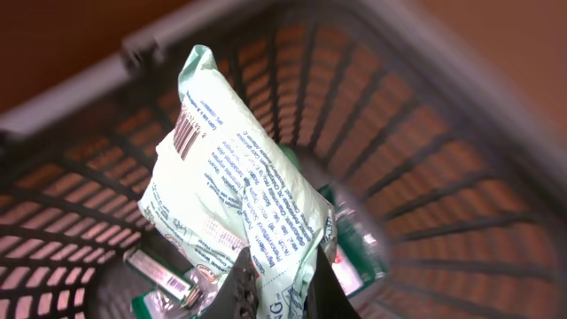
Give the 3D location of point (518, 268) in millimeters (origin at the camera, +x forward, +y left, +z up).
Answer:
(193, -159, -74)

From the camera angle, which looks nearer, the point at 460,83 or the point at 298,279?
the point at 298,279

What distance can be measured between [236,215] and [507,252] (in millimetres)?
208

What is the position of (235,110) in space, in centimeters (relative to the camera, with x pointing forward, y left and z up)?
(10.0, 1.7, 1.7)

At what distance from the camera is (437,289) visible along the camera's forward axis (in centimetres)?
25.2

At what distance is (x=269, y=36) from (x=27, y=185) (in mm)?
202

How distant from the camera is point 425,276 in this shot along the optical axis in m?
0.279

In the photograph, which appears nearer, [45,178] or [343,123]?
[45,178]

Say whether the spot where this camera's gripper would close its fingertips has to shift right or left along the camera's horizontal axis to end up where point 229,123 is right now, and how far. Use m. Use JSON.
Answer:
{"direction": "left", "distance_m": 0.018}

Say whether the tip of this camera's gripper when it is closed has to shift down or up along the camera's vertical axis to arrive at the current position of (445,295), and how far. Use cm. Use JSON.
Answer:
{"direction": "down", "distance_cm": 8.0}

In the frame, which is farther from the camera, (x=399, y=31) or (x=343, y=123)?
(x=343, y=123)

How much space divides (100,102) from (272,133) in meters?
0.206

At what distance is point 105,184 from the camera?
24.7 cm

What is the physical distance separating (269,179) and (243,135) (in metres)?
0.018

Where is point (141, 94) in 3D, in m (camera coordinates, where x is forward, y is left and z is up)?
(0.194, 0.097, 0.045)

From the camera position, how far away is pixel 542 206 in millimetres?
171

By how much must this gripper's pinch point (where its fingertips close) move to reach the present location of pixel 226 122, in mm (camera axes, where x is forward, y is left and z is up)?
(3, 19, 46)

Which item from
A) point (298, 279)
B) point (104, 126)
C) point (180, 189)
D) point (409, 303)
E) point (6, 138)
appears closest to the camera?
point (298, 279)

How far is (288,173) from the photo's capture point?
0.093 m

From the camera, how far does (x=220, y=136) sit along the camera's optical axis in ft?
0.322

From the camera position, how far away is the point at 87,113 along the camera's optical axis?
18.0 centimetres

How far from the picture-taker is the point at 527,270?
7.35 inches

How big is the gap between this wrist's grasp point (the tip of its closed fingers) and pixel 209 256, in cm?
3.1

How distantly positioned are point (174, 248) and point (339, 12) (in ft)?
1.085

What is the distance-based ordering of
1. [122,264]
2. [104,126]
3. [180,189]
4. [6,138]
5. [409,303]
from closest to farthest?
[180,189] → [6,138] → [104,126] → [409,303] → [122,264]

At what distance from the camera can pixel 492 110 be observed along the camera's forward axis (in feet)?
0.562

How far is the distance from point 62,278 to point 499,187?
1.356 feet
